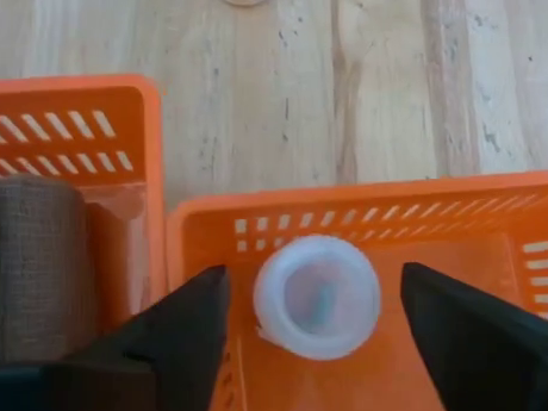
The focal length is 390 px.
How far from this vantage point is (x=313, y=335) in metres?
0.10

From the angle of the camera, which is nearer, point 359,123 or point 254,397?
point 254,397

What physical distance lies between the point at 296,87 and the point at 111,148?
87mm

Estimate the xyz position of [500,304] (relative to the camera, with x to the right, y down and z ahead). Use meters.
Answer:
(0.046, 0.020, 0.077)

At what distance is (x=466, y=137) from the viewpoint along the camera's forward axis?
7.12 inches

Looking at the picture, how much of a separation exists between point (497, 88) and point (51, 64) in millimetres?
210

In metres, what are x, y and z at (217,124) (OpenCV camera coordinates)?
(-0.025, -0.036, 0.173)

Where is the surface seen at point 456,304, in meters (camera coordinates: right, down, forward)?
(0.037, 0.020, 0.078)

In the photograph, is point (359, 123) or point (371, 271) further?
point (359, 123)

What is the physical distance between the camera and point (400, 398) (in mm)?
152

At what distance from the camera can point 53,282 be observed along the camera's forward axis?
0.389 ft

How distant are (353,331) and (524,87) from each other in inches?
6.64

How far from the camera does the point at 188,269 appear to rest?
0.11m

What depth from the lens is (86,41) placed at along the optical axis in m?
0.18

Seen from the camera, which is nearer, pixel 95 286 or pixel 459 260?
pixel 95 286

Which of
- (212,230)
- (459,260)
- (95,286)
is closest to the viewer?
(212,230)

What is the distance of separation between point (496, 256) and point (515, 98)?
0.08 metres

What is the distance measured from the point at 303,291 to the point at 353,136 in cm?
9.9

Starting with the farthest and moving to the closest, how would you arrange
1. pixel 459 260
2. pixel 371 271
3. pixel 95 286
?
pixel 459 260 > pixel 95 286 > pixel 371 271

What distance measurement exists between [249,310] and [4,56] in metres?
0.15

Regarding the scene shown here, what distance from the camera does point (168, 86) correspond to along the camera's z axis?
175 mm

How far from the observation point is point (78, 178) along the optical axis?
153 mm

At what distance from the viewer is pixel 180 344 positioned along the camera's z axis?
68 mm
